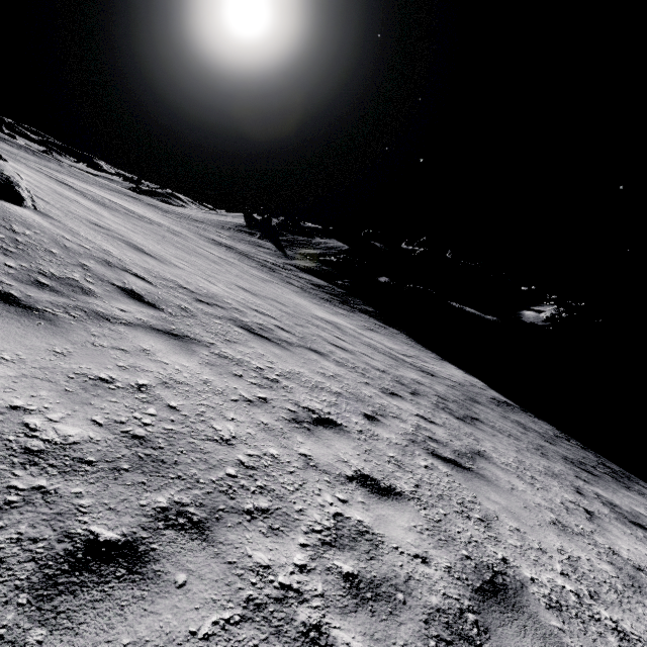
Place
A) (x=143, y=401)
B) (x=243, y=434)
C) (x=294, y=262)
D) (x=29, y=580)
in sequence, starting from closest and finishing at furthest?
(x=29, y=580) < (x=143, y=401) < (x=243, y=434) < (x=294, y=262)

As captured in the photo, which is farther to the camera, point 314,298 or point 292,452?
point 314,298

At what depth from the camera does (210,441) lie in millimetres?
2449

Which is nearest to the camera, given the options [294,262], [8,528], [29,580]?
[29,580]

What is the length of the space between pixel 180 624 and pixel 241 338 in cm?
462

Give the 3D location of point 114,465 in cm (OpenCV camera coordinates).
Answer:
(-117, 79, 181)

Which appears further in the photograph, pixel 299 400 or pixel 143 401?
pixel 299 400

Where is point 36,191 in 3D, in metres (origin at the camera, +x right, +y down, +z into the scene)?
(-7.06, -3.25, 7.97)

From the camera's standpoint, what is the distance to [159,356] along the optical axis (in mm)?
3352

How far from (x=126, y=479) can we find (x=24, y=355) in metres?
1.30

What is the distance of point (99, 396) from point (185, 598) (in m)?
1.47

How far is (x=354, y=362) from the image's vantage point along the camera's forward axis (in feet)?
30.0

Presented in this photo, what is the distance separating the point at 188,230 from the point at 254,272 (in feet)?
35.1

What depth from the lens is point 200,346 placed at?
4277 mm

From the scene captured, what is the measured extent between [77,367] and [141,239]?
952cm

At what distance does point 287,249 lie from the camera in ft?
134

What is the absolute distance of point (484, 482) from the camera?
15.8 feet

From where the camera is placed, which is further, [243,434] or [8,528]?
[243,434]

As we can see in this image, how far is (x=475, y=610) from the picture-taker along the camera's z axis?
218 centimetres

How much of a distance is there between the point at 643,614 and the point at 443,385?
10.8 metres

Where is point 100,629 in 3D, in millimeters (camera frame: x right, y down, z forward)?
(-792, 1087, 1149)

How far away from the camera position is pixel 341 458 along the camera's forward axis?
3.29m

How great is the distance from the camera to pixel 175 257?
1081cm
